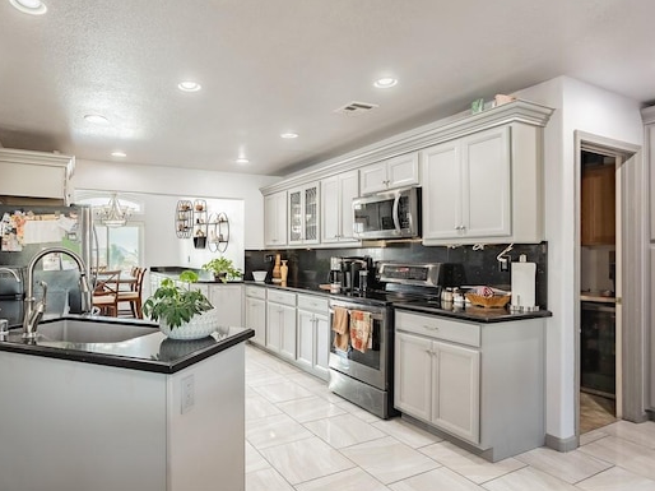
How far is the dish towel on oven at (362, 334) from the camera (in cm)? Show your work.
Edges: (362, 310), (362, 353)
True size ~ 34.6 cm
Size in pixels = 353 - 310 = 43 px
Focal length ~ 420 px
Depth = focal length * true size / size in pixels = 420 * 34.6 / 43 = 338.0 cm
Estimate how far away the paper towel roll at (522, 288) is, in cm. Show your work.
Edges: (525, 261), (525, 309)
True size ~ 33.2 cm
Size in pixels = 309 - 261 = 48 px
Depth = focal length * true size / size in pixels = 420 * 33.2 / 48 = 290.5 cm
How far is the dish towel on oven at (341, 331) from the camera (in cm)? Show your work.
Edges: (339, 306), (340, 350)
True size ~ 39.0 cm
Size in pixels = sqrt((340 - 339)**2 + (350 - 306)**2) = 44 px
Depth = focal length * true size / size in pixels = 420 * 39.0 / 44 = 372.3 cm
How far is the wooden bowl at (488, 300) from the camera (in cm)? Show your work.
Edges: (465, 299), (510, 300)
True size ~ 31.6 cm
Size in pixels = sqrt((510 - 465)**2 + (300 - 299)**2) = 45 px
Depth = focal length * true size / size in pixels = 420 * 31.6 / 45 = 294.9 cm
